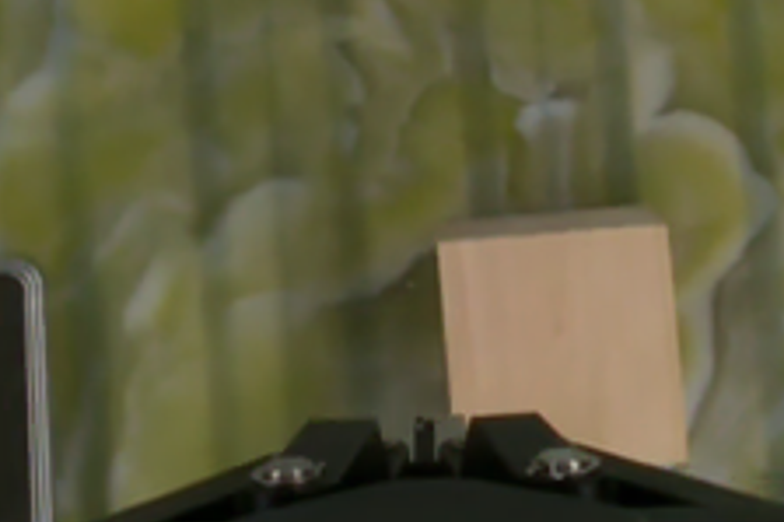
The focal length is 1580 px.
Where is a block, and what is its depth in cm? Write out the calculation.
Pixel: (558, 313)
Edge pixels: (450, 356), (676, 333)
Apparent size = sqrt((676 - 450)^2 + (356 - 333)^2) = 227 px
Actual size: about 5.8 cm
Depth = focal length * actual size / apparent size = 1580 * 5.8 / 227 = 40.4 cm
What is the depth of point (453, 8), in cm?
46.1
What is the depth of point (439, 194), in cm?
45.9
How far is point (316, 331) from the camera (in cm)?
45.8
